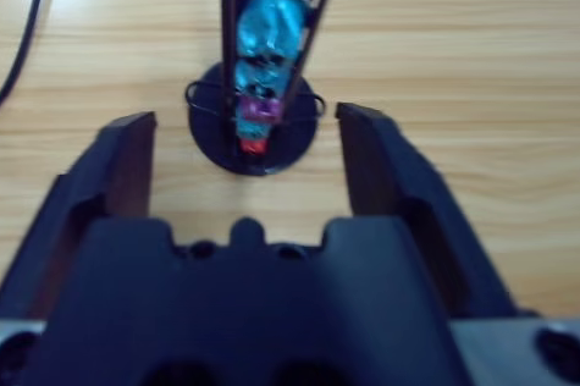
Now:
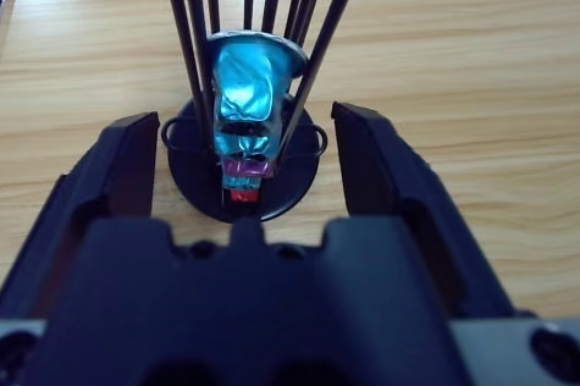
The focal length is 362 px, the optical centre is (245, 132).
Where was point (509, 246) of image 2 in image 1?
[479, 209]
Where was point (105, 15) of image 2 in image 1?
out of view
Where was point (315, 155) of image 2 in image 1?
[315, 119]
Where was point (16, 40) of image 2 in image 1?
[59, 9]
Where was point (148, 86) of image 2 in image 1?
[173, 55]
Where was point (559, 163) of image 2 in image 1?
[528, 143]
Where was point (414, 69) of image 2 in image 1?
[406, 55]
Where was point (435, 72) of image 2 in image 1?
[424, 59]
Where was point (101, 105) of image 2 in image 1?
[132, 69]
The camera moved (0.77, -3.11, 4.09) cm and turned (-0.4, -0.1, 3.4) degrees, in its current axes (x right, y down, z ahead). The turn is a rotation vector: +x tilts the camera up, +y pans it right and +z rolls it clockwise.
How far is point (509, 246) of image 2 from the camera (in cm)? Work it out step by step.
Same point in image 1: (479, 209)
Lens distortion: small
Corrected for the turn = (479, 209) rotated by (0.4, 0.1, -3.4) degrees = (484, 192)
Disparity in y = 192 - 246 = -54 px
Pixels from centre = 192 - 132 = 60 px
Depth = (focal length * move down - pixels from centre * move ahead) / disparity = (362 * (-3.11) - 60 * 4.09) / (-54) = (-1125.82 - 245.4) / (-54) = -1371.22 / (-54) = 25.4 cm
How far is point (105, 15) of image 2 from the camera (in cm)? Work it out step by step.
Same point in image 1: out of view, so can't triangulate
Depth by eye ~ 30.5 cm
